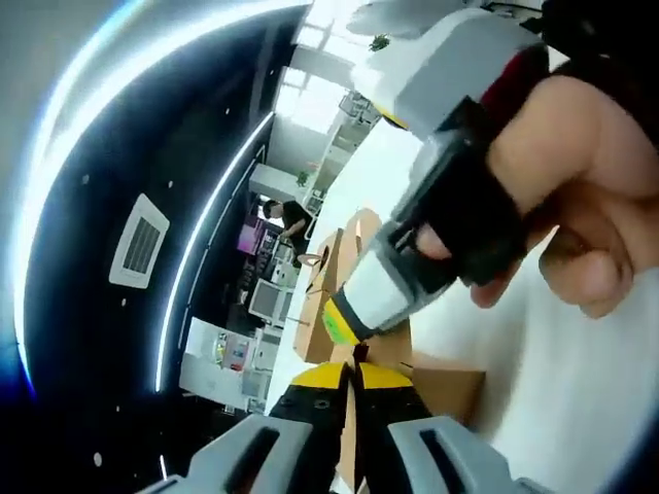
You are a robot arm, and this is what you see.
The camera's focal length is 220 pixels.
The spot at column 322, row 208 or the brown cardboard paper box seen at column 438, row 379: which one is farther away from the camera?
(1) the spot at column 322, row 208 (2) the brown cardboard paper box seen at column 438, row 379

1

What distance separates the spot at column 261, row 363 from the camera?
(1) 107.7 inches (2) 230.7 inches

1

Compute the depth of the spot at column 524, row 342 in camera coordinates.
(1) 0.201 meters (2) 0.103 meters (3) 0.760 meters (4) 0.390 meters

2

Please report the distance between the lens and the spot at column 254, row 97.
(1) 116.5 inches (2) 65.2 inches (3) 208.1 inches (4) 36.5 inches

1

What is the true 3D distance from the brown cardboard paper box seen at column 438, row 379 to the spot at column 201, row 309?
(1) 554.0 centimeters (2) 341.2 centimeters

1

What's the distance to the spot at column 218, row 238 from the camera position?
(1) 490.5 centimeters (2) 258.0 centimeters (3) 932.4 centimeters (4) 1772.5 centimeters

1

